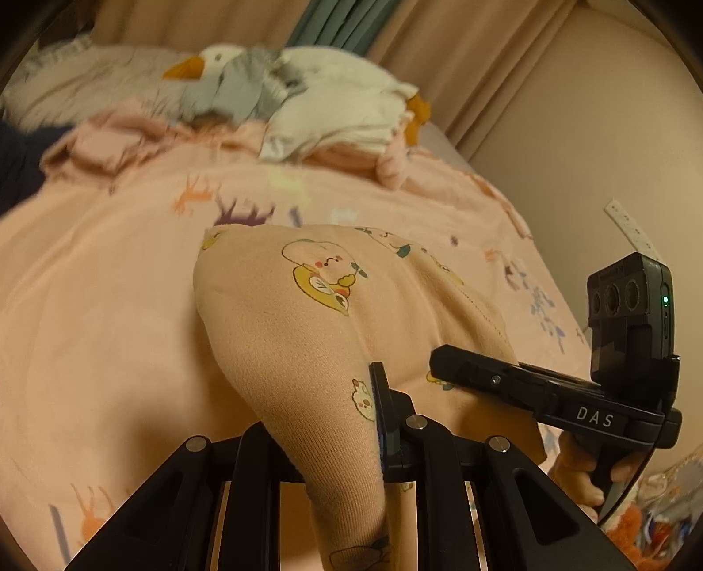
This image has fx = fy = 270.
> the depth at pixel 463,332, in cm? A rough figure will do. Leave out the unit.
15
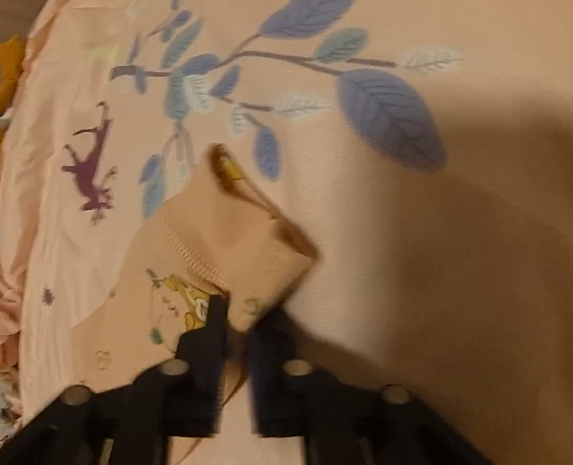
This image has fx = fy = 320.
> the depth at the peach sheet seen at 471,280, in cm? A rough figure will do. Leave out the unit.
7
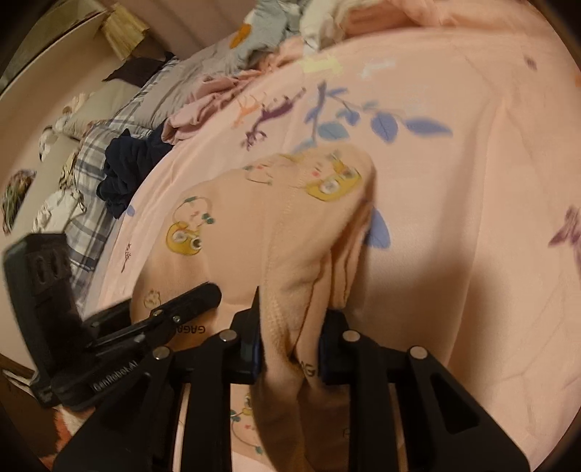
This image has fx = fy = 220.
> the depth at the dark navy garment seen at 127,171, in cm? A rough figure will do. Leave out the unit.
42
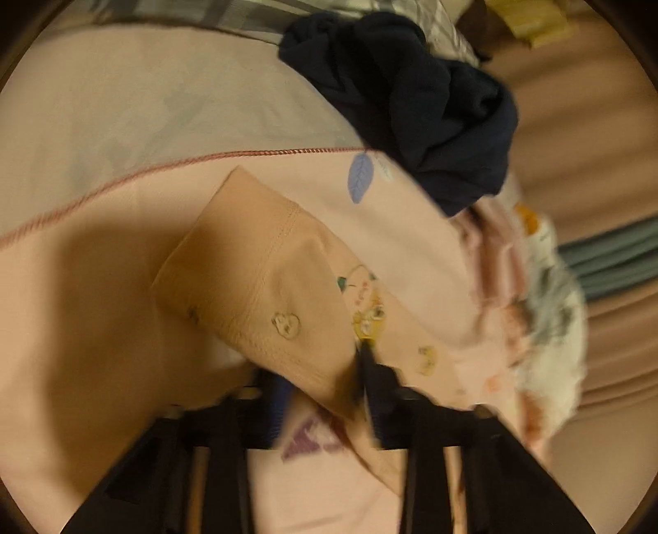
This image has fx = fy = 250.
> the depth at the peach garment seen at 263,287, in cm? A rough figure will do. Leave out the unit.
10
